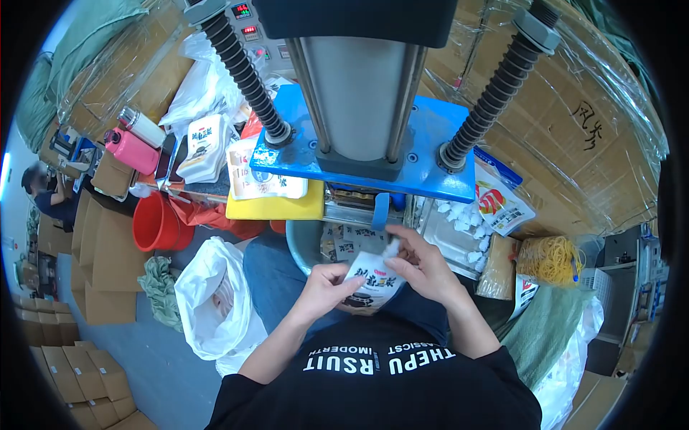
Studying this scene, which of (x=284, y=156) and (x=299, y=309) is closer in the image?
(x=284, y=156)

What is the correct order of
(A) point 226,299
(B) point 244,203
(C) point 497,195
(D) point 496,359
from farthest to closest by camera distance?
1. (A) point 226,299
2. (B) point 244,203
3. (C) point 497,195
4. (D) point 496,359

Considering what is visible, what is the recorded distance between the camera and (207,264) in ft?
2.198

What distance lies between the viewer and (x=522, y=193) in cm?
25.3

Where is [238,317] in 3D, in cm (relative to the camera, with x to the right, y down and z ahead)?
(-33.4, 35.5, 61.8)

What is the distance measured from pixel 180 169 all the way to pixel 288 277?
37.2 centimetres

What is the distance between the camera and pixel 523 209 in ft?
0.900

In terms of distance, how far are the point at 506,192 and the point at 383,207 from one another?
0.215 metres

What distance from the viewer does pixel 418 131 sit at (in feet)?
0.680

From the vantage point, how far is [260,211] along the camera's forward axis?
42.3 cm

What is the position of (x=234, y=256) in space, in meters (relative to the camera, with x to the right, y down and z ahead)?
(-0.345, 0.148, 0.659)

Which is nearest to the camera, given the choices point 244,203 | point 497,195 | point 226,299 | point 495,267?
point 497,195

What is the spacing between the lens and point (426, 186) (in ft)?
0.635

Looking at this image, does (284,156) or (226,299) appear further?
(226,299)

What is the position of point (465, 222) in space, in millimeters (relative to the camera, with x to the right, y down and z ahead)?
(249, 23, 384)

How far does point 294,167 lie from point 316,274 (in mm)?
176

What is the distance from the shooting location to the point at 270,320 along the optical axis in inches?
17.70

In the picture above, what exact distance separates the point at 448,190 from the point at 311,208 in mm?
270

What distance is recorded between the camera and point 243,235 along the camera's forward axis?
1.171m

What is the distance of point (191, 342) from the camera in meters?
0.531

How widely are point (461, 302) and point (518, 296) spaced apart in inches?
8.08

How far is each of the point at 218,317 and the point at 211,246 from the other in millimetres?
522

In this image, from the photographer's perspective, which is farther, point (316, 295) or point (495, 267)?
point (495, 267)
